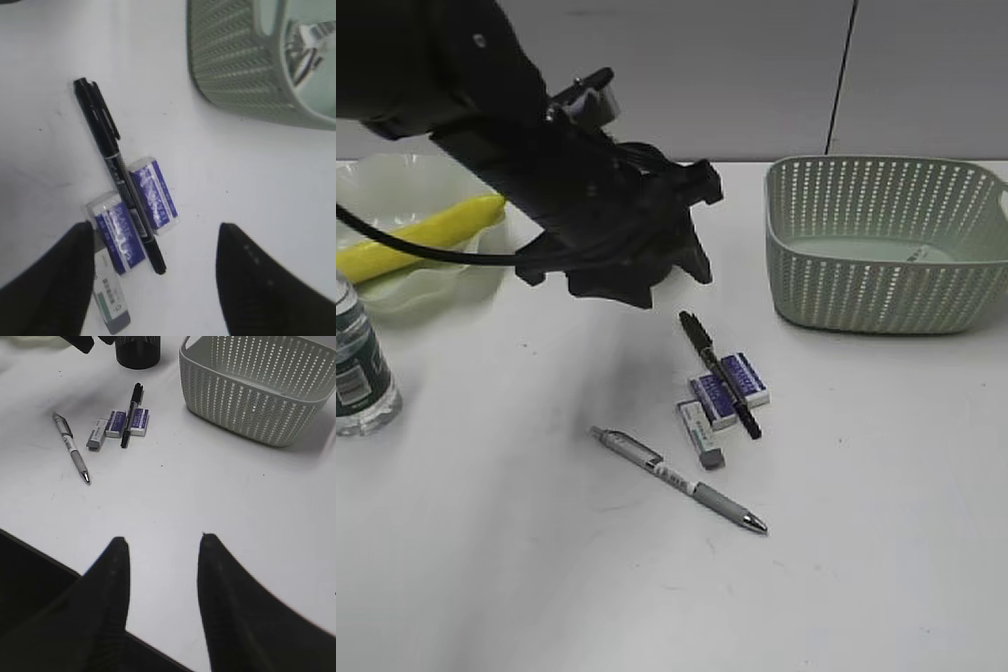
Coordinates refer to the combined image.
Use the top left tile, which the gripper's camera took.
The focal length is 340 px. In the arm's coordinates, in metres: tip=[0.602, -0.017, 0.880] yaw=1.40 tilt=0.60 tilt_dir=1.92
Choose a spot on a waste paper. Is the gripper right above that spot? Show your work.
Waste paper: at (312, 39)
Spot straight below the gripper: (59, 197)
Gap right in the image: about 0.195 m
Gap up in the image: about 0.116 m
Image right, in the arm's axes = (cos(yaw), sin(yaw)) = (cos(1.40), sin(1.40)) = (0.170, 0.985)
Image up, in the arm's axes = (-sin(yaw), cos(yaw)) = (-0.985, 0.170)
Move = gap right * image right + gap up * image up = 0.195 * (0.170, 0.985) + 0.116 * (-0.985, 0.170) = (-0.081, 0.212) m
Target = tip + move = (0.602, -0.017) + (-0.081, 0.212) = (0.521, 0.195) m
Distance to move = sqrt((-0.081)^2 + 0.212^2) = 0.227 m
Lined up (within 0.02 m)? 0.227 >= 0.02, so no
